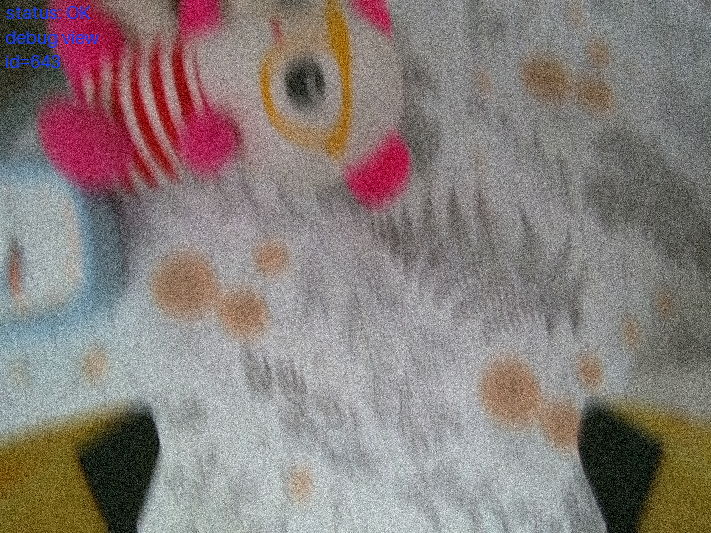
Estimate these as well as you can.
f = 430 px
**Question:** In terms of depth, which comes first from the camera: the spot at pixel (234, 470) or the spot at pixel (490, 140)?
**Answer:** the spot at pixel (234, 470)

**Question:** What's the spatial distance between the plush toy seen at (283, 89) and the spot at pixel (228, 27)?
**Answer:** 5.1 cm

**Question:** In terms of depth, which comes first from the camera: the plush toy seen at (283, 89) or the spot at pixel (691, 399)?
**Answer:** the plush toy seen at (283, 89)

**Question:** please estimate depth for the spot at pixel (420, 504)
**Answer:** 25.5 cm

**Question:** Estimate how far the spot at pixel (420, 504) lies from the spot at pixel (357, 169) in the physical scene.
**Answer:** 19.9 cm

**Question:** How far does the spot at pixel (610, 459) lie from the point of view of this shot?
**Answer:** 8.4 cm

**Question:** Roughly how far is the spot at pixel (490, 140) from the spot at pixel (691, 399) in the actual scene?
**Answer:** 22.5 cm

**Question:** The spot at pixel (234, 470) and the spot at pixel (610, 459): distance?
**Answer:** 21.8 cm

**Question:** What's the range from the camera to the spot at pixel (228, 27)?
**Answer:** 22.4 cm

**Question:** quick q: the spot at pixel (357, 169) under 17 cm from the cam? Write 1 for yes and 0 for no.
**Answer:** 0

